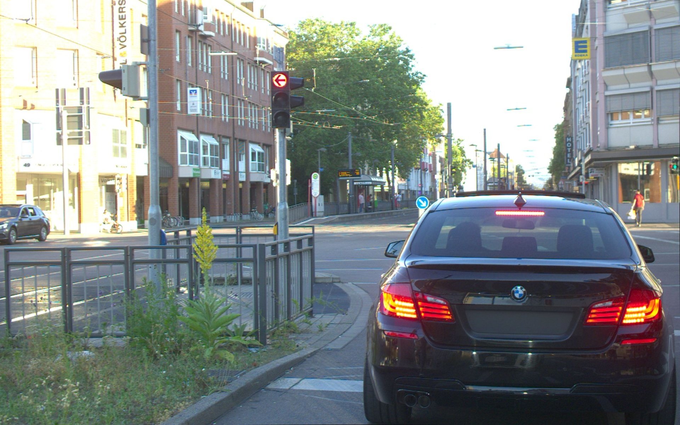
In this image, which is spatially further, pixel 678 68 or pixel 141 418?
pixel 678 68

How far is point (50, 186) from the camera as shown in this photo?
223ft

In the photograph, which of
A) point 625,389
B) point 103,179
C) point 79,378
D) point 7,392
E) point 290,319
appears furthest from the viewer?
point 103,179

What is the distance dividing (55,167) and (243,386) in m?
56.8

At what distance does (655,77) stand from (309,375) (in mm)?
53847

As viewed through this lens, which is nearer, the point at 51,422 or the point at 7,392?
the point at 51,422

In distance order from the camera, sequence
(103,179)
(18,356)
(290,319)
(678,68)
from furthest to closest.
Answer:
(103,179) > (678,68) > (290,319) > (18,356)

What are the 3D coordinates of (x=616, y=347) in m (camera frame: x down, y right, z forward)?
(0.74, 1.50, 6.55)

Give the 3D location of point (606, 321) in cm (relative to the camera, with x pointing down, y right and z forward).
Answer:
(61, 145, 657)

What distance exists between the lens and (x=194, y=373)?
895cm

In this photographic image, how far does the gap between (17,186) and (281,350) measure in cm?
5408

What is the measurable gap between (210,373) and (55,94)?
57.8 meters

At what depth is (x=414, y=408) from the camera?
6732 mm

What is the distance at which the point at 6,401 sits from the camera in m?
8.87

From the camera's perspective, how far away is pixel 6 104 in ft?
206

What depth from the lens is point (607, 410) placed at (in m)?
6.47

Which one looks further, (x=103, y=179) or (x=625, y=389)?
(x=103, y=179)

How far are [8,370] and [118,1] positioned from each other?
197 ft

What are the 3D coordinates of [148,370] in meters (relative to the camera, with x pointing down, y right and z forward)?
(1.31, -1.54, 9.88)

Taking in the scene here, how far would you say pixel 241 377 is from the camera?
9.35 m

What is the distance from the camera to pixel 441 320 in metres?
6.73

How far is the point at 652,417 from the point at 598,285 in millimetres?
750

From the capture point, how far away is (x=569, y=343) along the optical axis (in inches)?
257
